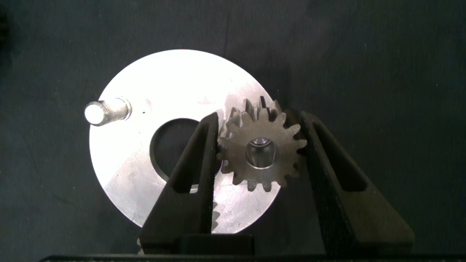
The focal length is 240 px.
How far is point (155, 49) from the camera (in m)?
0.155
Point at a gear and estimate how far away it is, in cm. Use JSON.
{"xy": [250, 133], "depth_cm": 10.2}
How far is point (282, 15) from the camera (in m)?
0.145
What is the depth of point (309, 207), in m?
0.172
